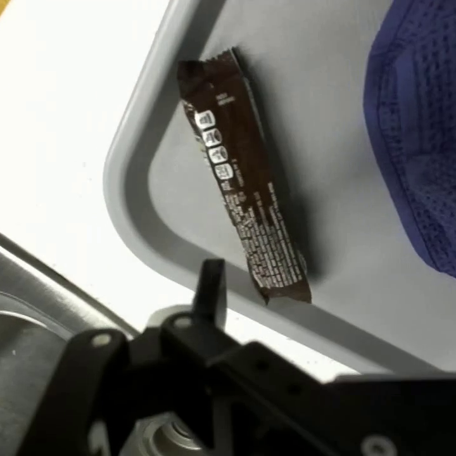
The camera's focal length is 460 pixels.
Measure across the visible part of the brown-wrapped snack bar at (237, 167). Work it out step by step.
Actual span ≈ 12.7 cm
Opposite edges: (205, 61), (277, 296)
Apparent span = √((277 − 205)² + (296 − 61)²) = 246 px
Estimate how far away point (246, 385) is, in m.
0.085
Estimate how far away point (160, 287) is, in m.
0.295
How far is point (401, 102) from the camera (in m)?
0.182
